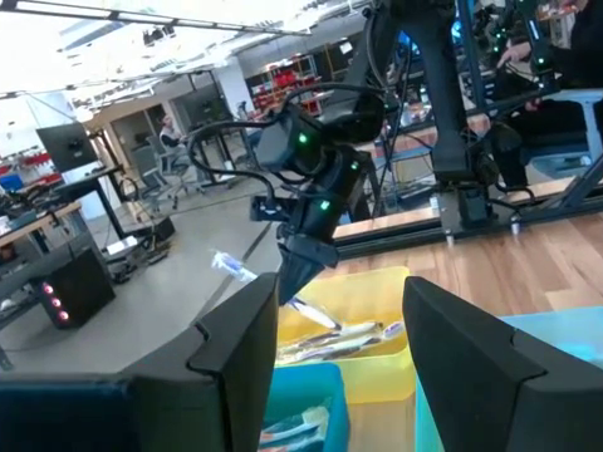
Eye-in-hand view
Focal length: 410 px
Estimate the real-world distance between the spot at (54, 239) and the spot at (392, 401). I get 390.6cm.
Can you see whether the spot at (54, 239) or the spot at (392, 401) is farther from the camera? The spot at (54, 239) is deeper.
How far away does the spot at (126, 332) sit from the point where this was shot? Its depth is about 288.5cm.
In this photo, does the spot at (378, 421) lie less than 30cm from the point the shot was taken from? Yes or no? No
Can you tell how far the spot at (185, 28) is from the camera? It's about 502.6cm away.
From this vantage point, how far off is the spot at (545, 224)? 68.3cm, roughly.
